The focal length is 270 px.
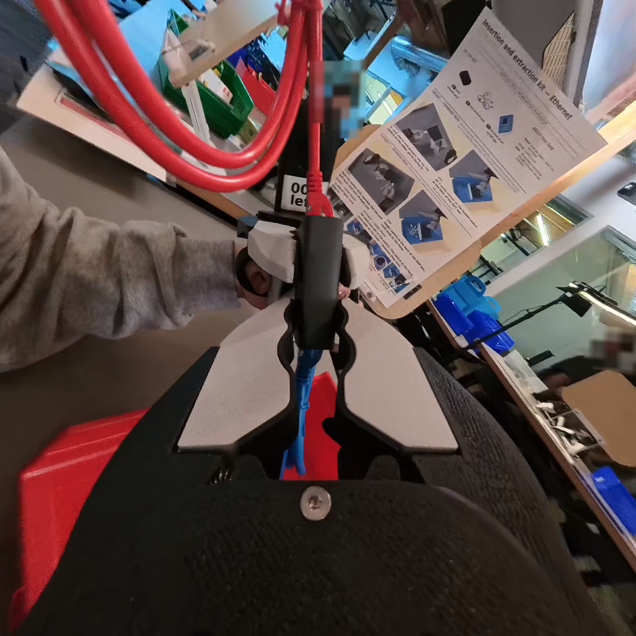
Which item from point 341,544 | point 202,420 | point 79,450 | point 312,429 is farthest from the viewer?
point 312,429

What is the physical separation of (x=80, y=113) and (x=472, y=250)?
0.686m

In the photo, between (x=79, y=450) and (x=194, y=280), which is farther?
(x=194, y=280)

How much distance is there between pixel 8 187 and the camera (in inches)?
7.41

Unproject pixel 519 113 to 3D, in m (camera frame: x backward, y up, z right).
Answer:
(-0.446, 0.343, 0.337)

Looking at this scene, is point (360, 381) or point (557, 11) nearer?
point (360, 381)

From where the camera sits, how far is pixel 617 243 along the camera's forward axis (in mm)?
2964

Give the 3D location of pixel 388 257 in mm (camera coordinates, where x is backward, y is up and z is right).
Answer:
(-524, 119, 138)

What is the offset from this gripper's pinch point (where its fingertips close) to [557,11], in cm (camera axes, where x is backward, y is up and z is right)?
(-24.3, 43.8, 35.0)

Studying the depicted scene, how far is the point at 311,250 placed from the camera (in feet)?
0.377

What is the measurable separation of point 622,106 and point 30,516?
385.9 centimetres

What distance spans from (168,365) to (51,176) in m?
0.317

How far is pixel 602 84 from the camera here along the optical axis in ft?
6.895

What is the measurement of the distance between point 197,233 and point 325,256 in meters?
0.496

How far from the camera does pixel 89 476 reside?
19.7 centimetres

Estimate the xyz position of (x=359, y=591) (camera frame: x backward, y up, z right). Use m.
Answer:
(-0.040, -0.041, 0.006)

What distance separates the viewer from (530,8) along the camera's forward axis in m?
0.403

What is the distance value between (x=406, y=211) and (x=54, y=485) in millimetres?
575

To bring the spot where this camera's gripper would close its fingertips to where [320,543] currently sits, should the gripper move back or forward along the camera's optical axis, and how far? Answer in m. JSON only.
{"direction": "back", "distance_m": 0.100}

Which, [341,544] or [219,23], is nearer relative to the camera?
[341,544]

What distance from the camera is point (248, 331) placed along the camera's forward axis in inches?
4.05

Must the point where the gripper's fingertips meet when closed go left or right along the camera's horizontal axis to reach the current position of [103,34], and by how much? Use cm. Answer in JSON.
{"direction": "left", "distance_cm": 4.4}

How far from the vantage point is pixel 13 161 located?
344mm

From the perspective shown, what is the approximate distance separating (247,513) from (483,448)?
54 millimetres

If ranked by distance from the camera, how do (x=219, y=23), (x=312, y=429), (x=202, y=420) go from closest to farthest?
(x=202, y=420) < (x=312, y=429) < (x=219, y=23)

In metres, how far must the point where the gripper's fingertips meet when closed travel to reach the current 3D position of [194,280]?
0.157

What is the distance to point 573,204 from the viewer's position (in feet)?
10.560
